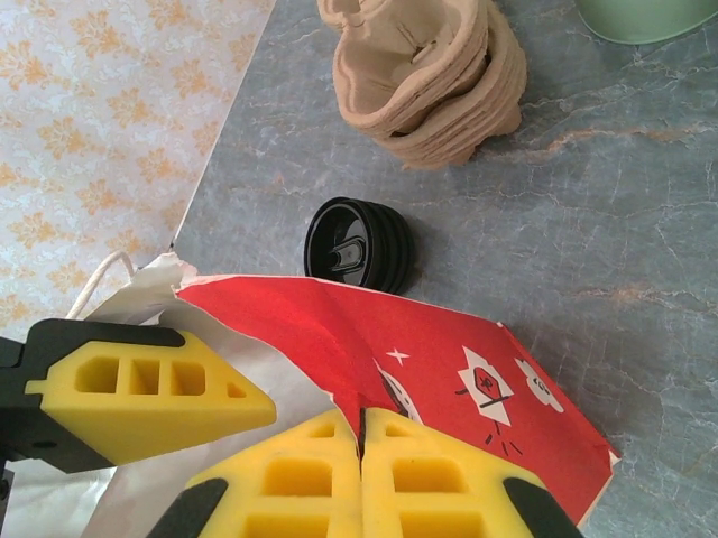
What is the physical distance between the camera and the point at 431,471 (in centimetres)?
7.1

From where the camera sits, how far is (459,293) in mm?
341

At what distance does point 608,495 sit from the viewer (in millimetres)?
259

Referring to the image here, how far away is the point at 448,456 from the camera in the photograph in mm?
70

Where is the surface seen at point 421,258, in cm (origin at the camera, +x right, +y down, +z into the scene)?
(4.8, -0.6, 36.9)

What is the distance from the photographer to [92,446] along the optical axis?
13.2cm

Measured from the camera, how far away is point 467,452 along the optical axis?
7.1cm

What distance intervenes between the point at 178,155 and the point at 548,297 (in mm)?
602

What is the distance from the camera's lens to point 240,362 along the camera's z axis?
165 millimetres

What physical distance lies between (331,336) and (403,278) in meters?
0.26

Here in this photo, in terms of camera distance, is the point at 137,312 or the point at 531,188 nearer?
the point at 137,312

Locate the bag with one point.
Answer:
[448, 360]

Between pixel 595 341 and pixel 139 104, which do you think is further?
pixel 139 104

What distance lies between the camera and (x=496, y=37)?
251mm

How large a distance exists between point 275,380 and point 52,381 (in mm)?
77

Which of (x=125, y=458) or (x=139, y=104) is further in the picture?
(x=139, y=104)

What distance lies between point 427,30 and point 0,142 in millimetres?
555

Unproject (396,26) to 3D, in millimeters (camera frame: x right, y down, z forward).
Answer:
(22, -163, 297)
